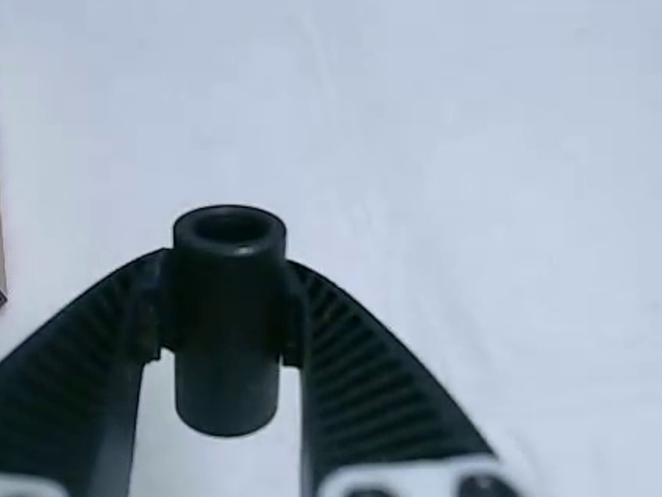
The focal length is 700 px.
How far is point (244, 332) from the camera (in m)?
0.121
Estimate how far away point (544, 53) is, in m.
0.249
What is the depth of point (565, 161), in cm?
22.1
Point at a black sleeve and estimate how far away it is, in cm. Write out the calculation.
Position in the image: (227, 347)
Edge pixels: (211, 207), (252, 432)
Span in the image = √((252 - 211)² + (432 - 207)²) = 229 px
True span ≈ 4.1 cm
Distance = focal length · true span / span in the image = 700 · 4.1 / 229 = 12.5 cm
